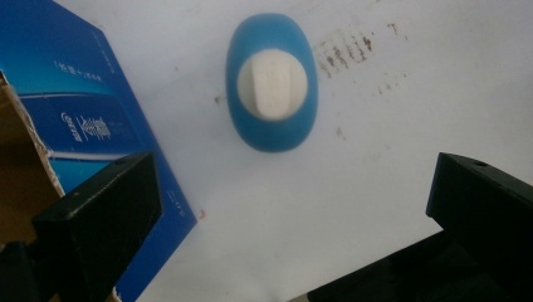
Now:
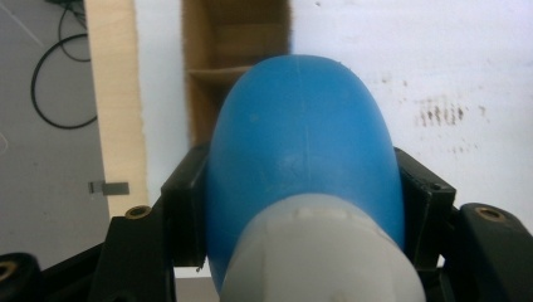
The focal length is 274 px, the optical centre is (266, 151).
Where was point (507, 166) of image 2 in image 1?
[453, 84]
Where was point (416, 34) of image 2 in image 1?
out of view
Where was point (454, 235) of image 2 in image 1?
on the gripper
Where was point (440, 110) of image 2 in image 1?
[341, 49]
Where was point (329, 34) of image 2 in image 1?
[166, 16]
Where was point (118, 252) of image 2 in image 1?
on the gripper
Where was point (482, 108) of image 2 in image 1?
[391, 25]
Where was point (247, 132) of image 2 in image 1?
moved
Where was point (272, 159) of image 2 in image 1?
moved
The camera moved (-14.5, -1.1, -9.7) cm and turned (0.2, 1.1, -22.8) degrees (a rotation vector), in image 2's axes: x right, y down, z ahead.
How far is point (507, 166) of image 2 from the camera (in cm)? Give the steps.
Match in image 1: (453, 84)
Lens distortion: small
Without the rotation = (453, 84) rotated by (-0.2, -1.1, 22.8) degrees = (456, 161)
Disparity in x = 456 − 507 = -51 px
Pixels from centre = 456 − 266 = 190 px
Depth = (focal length × move right − pixels from centre × move ahead) / disparity = (274 × (-14.5) − 190 × (-9.7)) / (-51) = (-3973 − (-1843)) / (-51) = -2130 / (-51) = 41.8 cm
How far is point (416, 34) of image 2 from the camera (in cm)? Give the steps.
Match in image 1: out of view, so can't triangulate
Depth ≈ 39.8 cm
